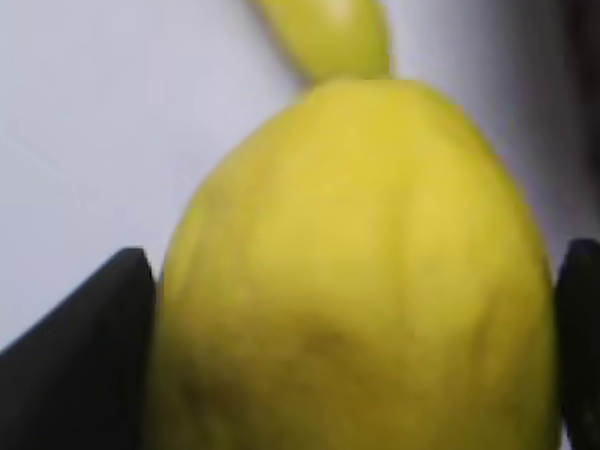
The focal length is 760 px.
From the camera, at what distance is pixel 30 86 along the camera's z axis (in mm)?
244

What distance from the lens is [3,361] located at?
9.1cm

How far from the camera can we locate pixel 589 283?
0.106m

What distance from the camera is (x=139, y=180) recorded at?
24.1 centimetres

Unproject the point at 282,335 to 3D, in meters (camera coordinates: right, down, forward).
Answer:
(-0.002, 0.013, 0.092)

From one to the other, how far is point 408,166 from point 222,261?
2.7 cm

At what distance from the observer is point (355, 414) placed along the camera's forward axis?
0.090 meters

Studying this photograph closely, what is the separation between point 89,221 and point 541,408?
0.557 feet

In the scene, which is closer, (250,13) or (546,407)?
(546,407)

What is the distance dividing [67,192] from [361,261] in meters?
0.171

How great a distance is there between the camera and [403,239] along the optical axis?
0.093 m

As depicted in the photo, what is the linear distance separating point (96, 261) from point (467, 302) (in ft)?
0.557

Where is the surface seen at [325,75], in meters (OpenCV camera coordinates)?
(0.007, -0.039, 0.198)

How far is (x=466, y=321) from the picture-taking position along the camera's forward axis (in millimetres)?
93

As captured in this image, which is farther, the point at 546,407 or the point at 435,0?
the point at 435,0

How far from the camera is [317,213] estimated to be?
3.74 inches

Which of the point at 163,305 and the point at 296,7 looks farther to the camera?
the point at 296,7

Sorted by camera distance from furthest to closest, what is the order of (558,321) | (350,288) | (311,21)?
(311,21) > (558,321) > (350,288)

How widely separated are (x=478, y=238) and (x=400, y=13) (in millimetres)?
148

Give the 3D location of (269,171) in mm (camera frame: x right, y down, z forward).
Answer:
(-4, -7, 102)

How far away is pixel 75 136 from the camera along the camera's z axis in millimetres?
243

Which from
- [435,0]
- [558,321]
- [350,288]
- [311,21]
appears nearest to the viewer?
[350,288]

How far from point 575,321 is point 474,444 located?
0.028 m
